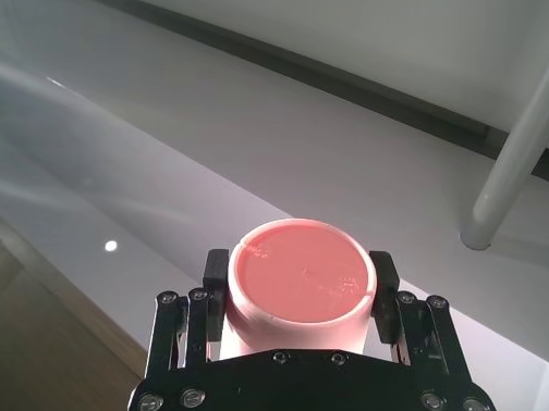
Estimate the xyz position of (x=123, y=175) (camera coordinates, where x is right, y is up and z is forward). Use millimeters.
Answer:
(-403, 80, 1142)

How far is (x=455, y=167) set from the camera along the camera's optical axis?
0.830 metres

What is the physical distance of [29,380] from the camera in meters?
1.217

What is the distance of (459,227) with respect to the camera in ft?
2.360

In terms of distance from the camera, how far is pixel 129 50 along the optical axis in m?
1.187

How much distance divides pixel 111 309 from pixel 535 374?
1.081m

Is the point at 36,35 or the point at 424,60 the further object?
the point at 36,35

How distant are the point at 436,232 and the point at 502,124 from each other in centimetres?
25.6

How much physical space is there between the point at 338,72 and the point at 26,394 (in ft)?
4.009

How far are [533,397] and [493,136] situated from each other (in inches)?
19.41

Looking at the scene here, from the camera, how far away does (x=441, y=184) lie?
2.615ft

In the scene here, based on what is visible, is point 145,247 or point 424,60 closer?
point 424,60

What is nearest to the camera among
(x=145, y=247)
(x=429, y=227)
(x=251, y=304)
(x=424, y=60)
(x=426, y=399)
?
(x=426, y=399)

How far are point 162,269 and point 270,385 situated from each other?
129.0 centimetres

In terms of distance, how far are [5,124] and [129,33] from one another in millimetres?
685

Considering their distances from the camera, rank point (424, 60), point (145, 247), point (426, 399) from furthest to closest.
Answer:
point (145, 247), point (424, 60), point (426, 399)

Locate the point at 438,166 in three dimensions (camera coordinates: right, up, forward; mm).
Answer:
(316, 75, 833)

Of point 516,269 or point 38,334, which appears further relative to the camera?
point 38,334

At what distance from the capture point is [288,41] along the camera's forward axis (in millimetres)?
1011

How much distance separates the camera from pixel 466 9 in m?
0.700

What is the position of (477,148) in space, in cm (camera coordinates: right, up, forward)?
(41.2, 11.6, 87.5)

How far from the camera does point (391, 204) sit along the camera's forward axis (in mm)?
758

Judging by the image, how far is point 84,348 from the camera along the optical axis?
126.5 cm
